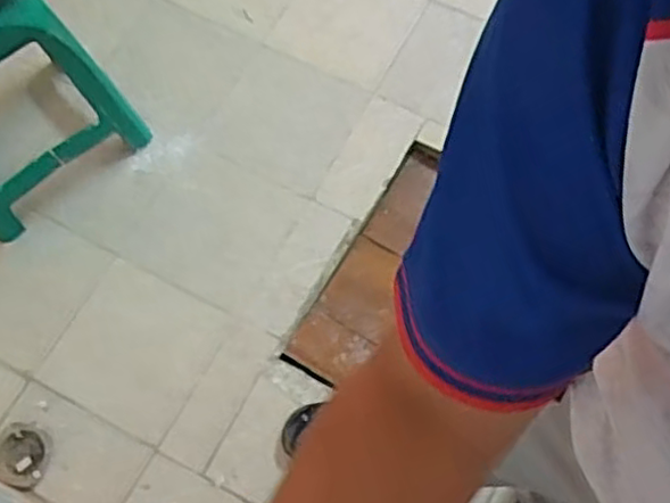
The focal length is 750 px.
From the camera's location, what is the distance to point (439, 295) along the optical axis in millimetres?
342

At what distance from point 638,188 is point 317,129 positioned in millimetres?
1562

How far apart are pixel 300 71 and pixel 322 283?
60.9 centimetres

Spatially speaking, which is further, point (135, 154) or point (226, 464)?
point (135, 154)

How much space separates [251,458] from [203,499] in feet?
0.385

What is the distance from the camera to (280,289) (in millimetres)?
1608

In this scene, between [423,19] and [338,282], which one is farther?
[423,19]

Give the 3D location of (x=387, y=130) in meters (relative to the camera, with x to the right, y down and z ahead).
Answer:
(0.124, -0.282, 1.758)

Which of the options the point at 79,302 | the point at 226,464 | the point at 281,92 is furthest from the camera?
the point at 281,92

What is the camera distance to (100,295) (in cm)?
165.0

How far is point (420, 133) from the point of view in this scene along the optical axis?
1.741 m

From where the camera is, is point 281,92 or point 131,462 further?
point 281,92

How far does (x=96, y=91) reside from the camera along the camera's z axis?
1.611m

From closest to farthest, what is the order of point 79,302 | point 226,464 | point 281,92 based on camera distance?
1. point 226,464
2. point 79,302
3. point 281,92

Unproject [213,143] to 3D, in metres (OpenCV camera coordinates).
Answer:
(-0.285, -0.254, 1.800)

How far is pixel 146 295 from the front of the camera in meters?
1.631

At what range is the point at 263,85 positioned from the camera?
1887mm

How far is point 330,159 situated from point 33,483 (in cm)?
90.9

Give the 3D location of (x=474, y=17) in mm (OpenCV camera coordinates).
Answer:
(347, -576, 1854)

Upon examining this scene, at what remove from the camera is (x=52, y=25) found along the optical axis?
142.3 centimetres

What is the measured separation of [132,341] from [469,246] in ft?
4.528

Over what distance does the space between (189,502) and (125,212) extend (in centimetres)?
65.7

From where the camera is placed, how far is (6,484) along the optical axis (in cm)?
148.3
